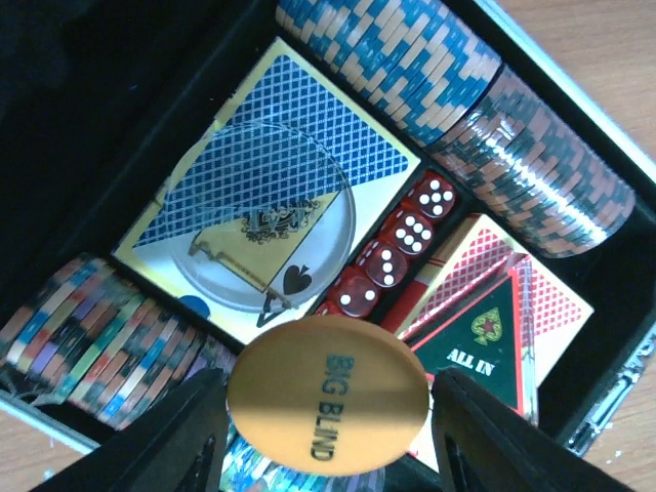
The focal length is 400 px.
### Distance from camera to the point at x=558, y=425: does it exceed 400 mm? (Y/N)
N

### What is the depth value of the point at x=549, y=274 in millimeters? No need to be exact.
156 mm

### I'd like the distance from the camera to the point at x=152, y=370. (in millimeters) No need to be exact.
122 mm

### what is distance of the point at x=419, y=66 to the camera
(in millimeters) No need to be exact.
125 mm

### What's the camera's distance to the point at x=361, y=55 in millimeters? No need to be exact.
127 mm

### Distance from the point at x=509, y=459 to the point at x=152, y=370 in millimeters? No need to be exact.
102 mm

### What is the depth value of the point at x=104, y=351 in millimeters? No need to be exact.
118 mm

